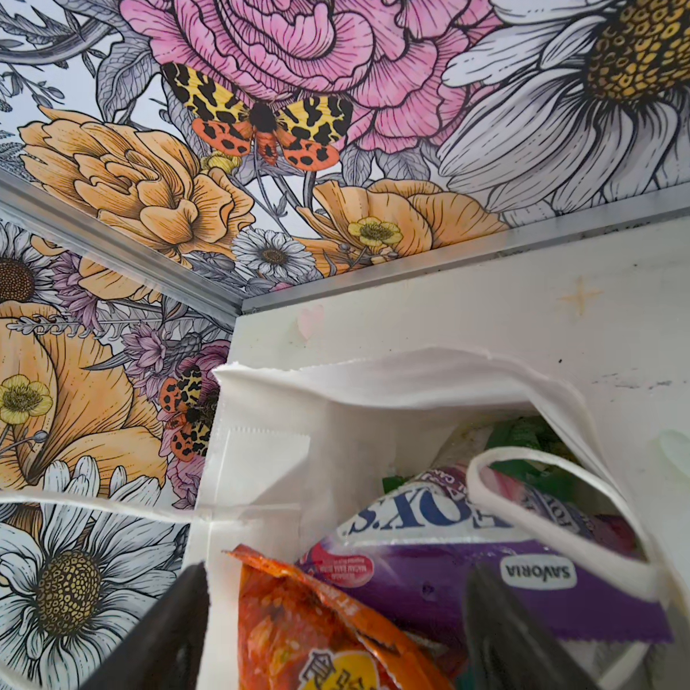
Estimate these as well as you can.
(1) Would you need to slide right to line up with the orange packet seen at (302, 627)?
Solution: No.
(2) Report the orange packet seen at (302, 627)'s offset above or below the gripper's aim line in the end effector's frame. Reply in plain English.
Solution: The TCP, moving up or down in the gripper's frame to center on the orange packet seen at (302, 627), needs to go 2.1in down.
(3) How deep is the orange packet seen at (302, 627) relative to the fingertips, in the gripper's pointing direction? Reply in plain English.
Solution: The gripper's remaining advance to be level with the orange packet seen at (302, 627) is 0.9in.
